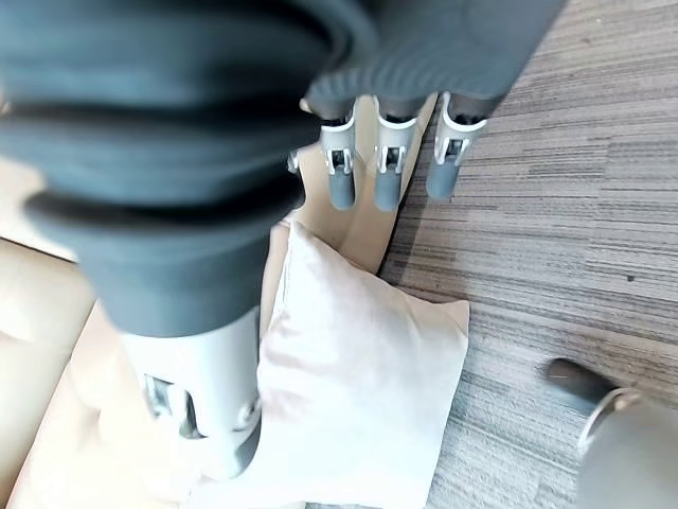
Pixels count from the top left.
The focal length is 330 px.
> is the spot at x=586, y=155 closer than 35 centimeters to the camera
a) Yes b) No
b) No
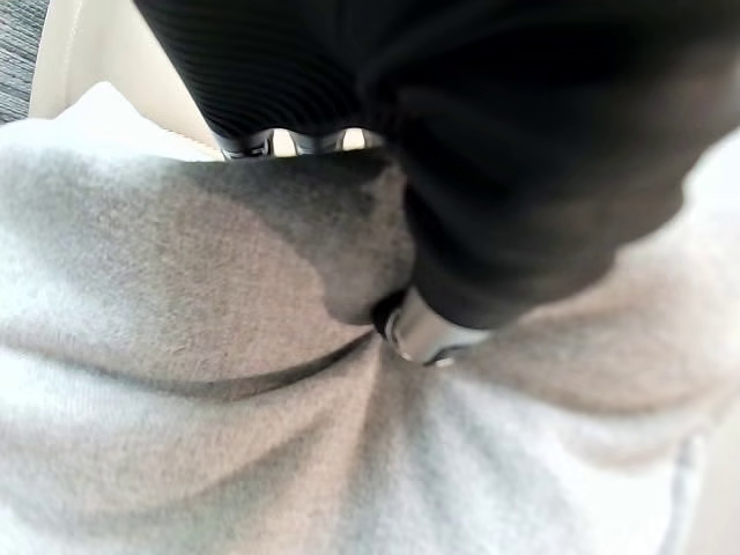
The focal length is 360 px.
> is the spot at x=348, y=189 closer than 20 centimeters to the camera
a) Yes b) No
a) Yes
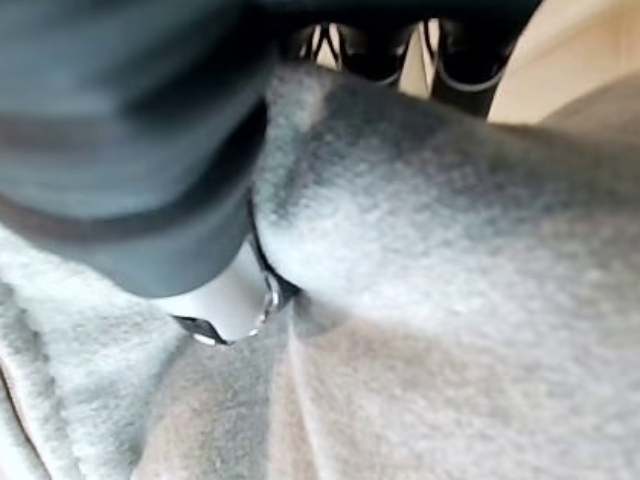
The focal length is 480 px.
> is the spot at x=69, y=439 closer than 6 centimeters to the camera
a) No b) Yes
a) No
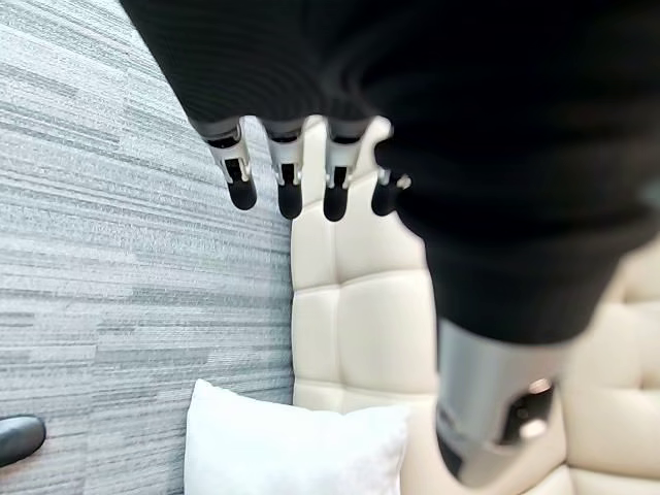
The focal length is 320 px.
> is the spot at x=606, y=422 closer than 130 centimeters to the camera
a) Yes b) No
a) Yes
